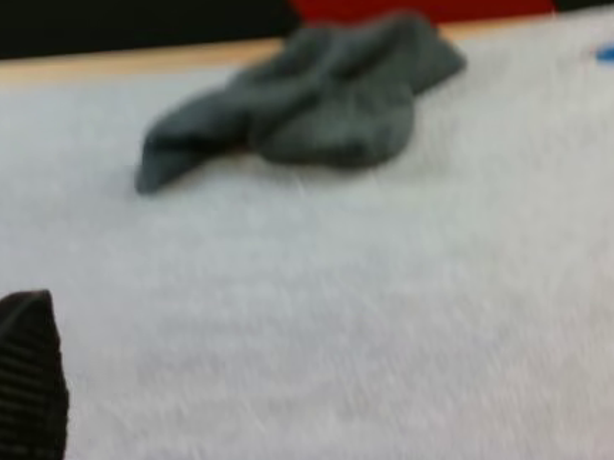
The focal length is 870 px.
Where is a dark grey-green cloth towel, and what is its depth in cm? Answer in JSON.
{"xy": [331, 103], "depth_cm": 62.0}
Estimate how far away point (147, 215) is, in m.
0.60
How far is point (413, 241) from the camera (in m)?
0.54
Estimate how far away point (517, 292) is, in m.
0.49
